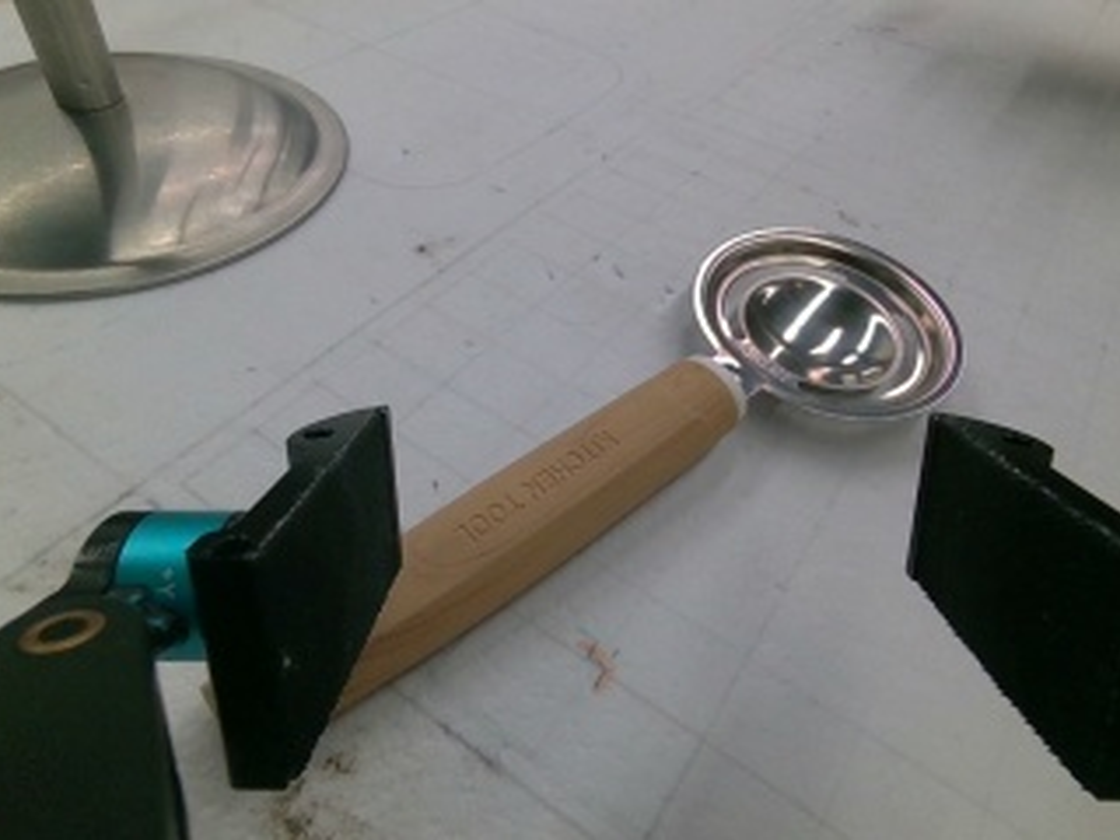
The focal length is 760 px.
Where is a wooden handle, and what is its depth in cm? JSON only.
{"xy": [495, 540], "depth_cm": 14.3}
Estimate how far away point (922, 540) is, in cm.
10.8
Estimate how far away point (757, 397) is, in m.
0.200
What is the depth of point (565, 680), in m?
0.139
